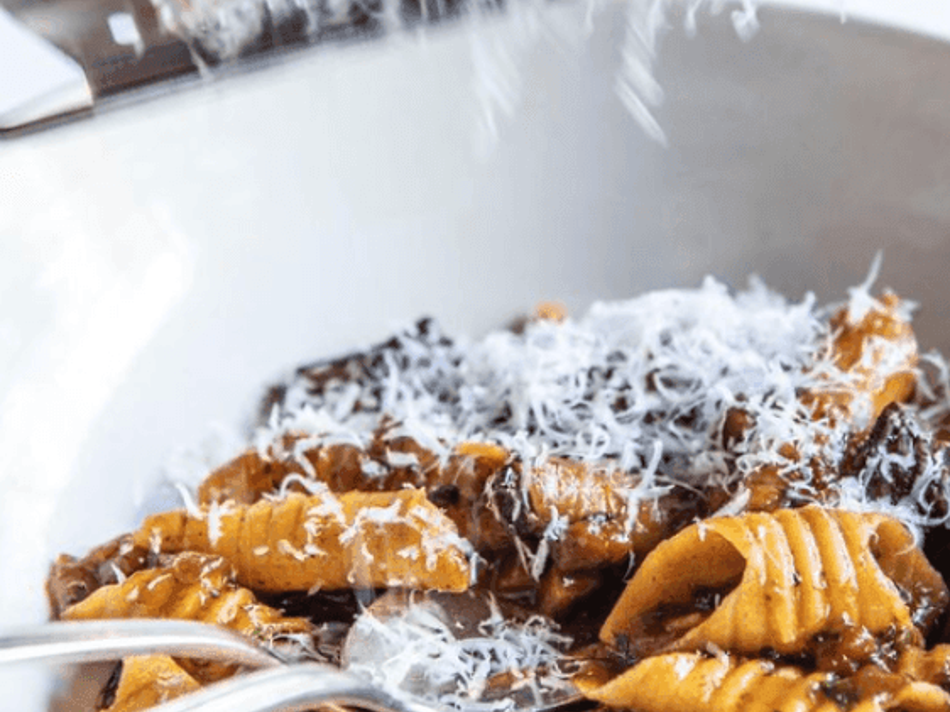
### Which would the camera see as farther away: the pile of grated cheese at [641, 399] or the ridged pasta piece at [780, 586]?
Looks like the pile of grated cheese.

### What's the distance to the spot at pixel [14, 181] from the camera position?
Around 24.8 cm.

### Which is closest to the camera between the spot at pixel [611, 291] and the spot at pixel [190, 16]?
the spot at pixel [190, 16]

